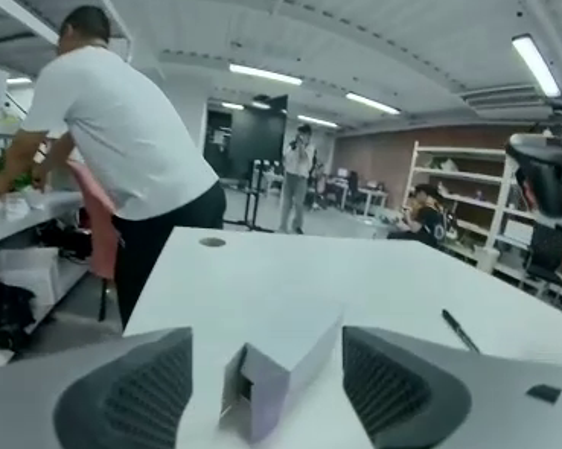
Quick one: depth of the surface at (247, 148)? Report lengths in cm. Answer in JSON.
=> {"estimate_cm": 273}
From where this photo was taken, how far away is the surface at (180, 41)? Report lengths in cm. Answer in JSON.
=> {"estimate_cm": 289}
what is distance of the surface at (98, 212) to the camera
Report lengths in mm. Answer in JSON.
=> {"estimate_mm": 844}
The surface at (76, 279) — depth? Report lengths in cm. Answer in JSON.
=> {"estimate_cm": 107}
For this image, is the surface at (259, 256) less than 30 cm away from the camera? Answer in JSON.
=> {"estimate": false}
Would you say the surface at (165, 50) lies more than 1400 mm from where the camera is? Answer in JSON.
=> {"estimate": true}
